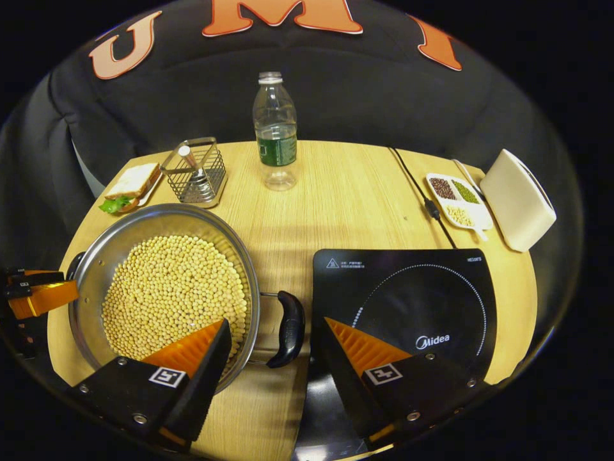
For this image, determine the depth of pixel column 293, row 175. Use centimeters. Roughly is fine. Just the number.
33
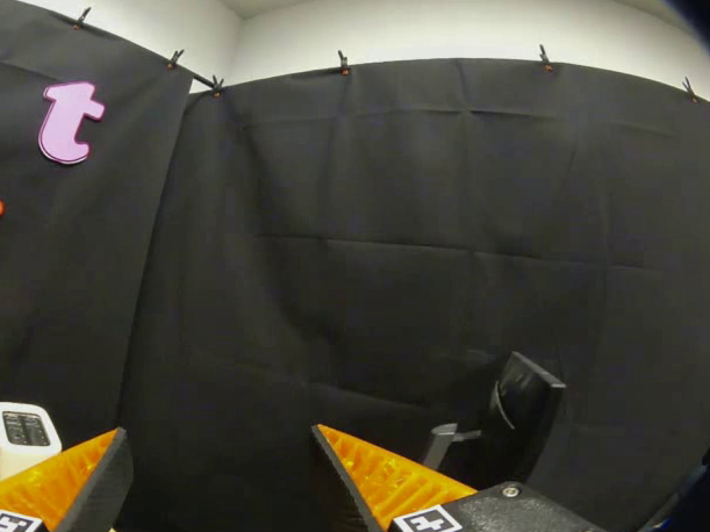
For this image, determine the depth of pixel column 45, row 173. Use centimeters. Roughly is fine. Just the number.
63
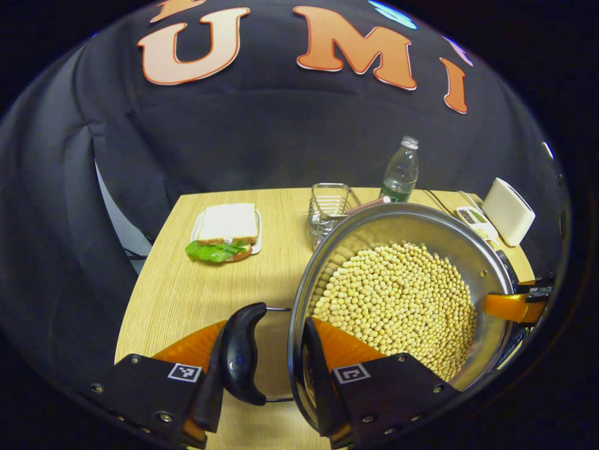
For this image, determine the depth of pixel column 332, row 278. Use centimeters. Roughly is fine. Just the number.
19
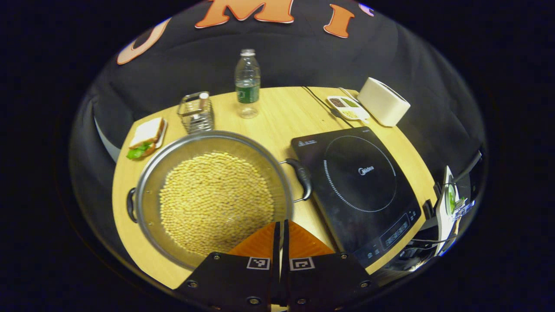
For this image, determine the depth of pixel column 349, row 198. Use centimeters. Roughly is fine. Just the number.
20
